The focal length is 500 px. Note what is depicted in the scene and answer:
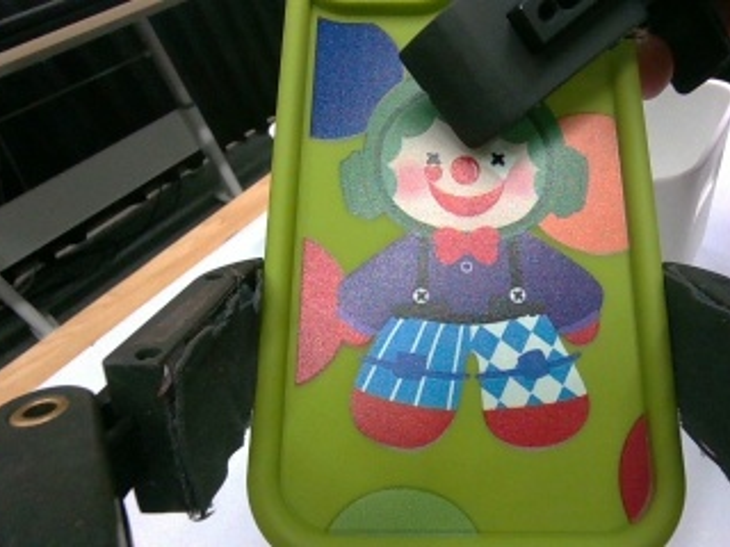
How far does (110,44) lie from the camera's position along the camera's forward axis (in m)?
1.843

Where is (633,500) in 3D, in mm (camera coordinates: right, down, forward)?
(44, 37, 76)

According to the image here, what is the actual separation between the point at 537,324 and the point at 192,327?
53mm

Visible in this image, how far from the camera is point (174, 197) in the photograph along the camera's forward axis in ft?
7.051

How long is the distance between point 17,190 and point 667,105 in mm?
1949

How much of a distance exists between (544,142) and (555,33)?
1.9cm

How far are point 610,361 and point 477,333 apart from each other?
0.074ft

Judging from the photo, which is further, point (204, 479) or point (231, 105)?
point (231, 105)

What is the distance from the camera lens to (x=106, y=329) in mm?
439

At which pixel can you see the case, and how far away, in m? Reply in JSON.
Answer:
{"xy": [466, 343], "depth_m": 0.082}

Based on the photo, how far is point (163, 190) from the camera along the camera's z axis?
2223 millimetres

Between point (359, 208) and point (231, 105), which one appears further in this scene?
point (231, 105)

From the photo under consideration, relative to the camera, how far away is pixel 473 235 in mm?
86

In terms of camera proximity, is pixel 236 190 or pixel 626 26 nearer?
pixel 626 26

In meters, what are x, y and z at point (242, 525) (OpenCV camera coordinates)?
(-0.057, 0.120, 0.241)

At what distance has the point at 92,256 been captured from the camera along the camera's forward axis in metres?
1.962

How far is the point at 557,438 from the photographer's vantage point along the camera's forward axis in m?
0.077

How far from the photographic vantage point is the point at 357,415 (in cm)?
8.1
